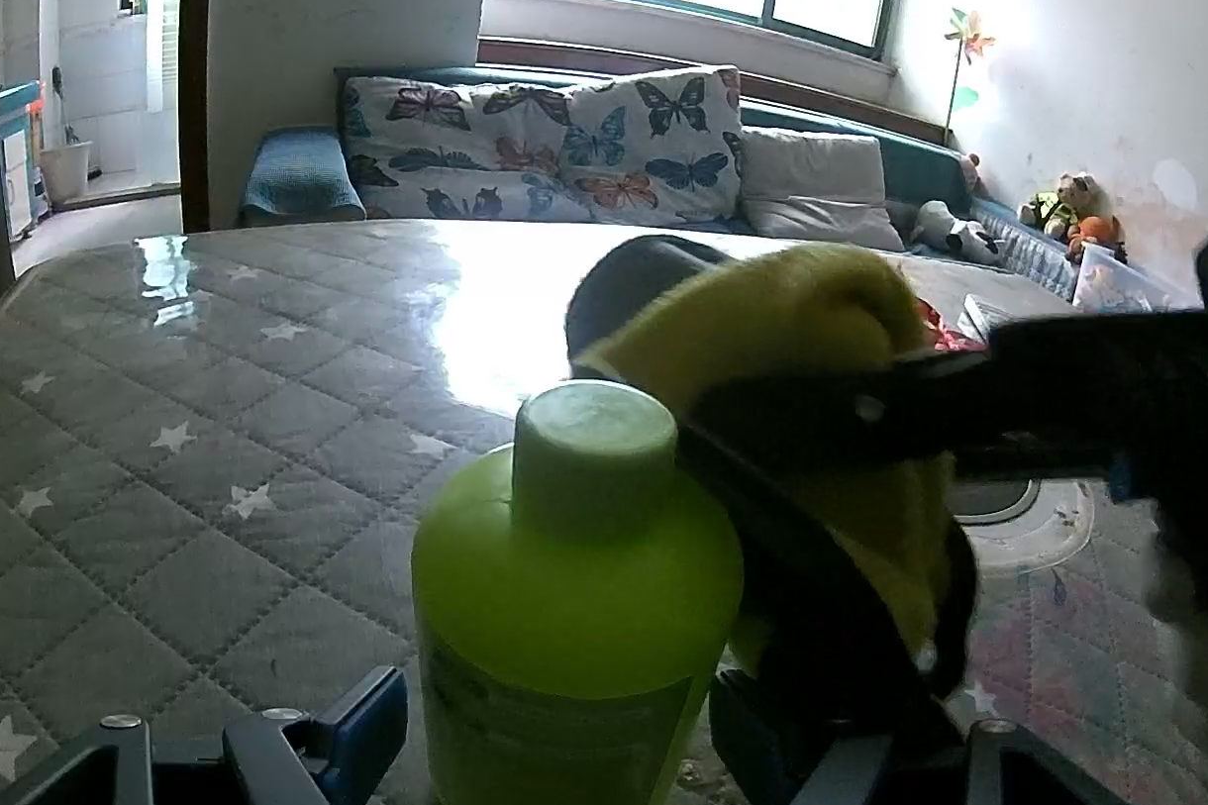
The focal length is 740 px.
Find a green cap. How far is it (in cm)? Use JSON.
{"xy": [594, 454], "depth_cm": 11.0}
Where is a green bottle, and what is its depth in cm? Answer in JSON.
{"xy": [567, 649], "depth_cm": 11.6}
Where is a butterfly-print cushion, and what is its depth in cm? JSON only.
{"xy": [546, 150], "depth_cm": 171.0}
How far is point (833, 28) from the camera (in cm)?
253.9
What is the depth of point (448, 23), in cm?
165.8
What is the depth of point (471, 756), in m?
0.138
